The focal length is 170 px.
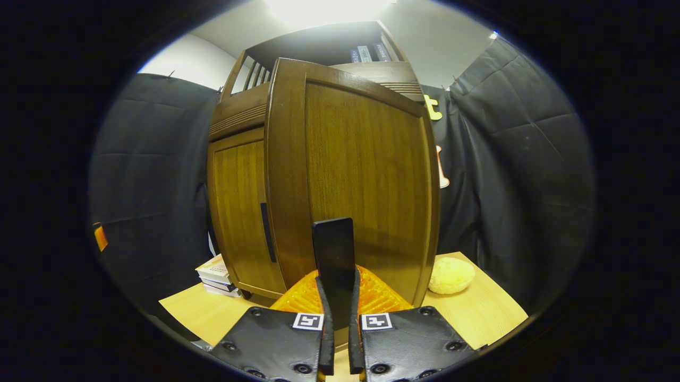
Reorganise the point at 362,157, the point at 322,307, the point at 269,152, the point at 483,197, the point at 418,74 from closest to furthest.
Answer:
the point at 322,307 < the point at 269,152 < the point at 362,157 < the point at 483,197 < the point at 418,74

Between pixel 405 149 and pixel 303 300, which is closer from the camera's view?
pixel 303 300

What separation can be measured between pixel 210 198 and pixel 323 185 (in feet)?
0.814

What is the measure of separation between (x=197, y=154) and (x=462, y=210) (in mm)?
1167

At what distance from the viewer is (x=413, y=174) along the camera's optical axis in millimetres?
180

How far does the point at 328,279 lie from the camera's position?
0.112m

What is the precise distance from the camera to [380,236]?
0.164 metres

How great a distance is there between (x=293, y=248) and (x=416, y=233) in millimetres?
141

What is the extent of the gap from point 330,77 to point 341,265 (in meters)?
0.191

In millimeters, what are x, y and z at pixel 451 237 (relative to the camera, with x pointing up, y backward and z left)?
(-252, -736, -580)

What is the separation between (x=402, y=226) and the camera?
17.6 centimetres

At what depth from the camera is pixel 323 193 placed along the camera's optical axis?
0.455 ft

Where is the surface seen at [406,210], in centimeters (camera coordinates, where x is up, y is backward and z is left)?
(-2.0, -17.8, -7.1)

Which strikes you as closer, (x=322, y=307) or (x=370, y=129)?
(x=322, y=307)

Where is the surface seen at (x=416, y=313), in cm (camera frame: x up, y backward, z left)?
(-6.9, -6.1, -3.8)

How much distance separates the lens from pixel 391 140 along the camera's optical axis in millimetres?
166

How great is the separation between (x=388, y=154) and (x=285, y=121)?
105 millimetres

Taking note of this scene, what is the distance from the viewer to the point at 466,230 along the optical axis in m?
0.722

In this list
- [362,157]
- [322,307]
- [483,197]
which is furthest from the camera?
[483,197]

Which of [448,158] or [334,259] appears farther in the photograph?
[448,158]

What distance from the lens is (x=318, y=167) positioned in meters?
0.136

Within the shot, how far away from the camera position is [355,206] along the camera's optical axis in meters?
0.151

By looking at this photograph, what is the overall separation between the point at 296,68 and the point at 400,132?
0.435 feet
